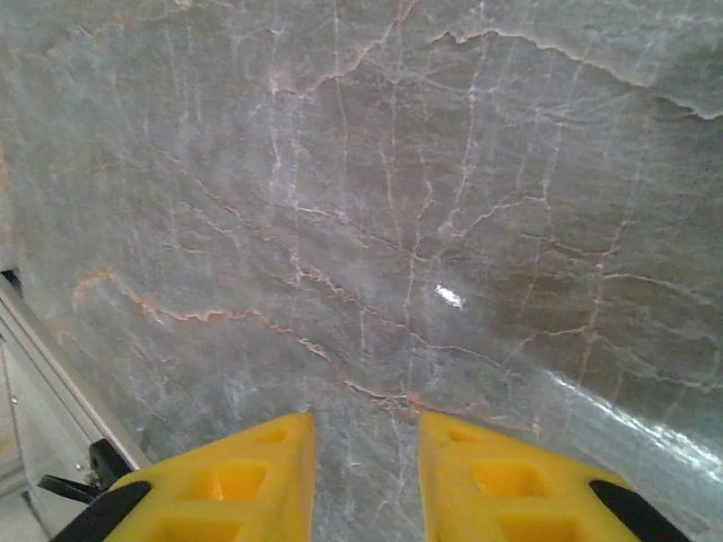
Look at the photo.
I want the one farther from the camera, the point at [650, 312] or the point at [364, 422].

The point at [364, 422].

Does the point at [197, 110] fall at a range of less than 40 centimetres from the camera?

Yep.

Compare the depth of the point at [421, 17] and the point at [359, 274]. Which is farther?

The point at [359, 274].

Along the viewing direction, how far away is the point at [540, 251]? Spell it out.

Ten centimetres.

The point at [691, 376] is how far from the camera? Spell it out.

Nine centimetres.

